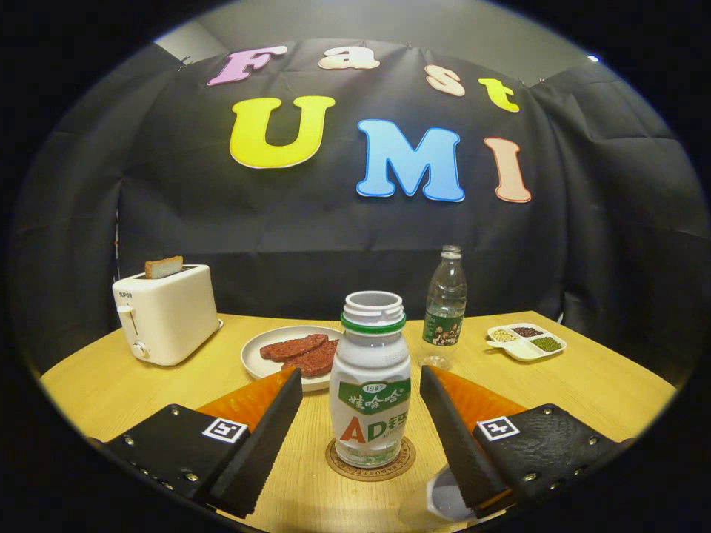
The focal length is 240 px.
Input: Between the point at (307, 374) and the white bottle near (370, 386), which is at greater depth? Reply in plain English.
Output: Of the point at (307, 374) and the white bottle near (370, 386), the one farther from the camera is the point at (307, 374).
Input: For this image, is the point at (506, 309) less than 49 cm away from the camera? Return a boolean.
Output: False
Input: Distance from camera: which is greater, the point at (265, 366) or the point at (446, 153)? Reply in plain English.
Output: In this photo, of the point at (265, 366) and the point at (446, 153), the more distant one is the point at (446, 153).
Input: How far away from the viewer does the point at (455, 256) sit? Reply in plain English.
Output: The distance between the lens and the point at (455, 256) is 28.5 cm.
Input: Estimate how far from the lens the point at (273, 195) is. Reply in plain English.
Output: The camera sees the point at (273, 195) at a depth of 59.5 cm.
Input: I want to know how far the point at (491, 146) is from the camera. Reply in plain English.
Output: The distance from the camera to the point at (491, 146) comes out to 65.3 cm.
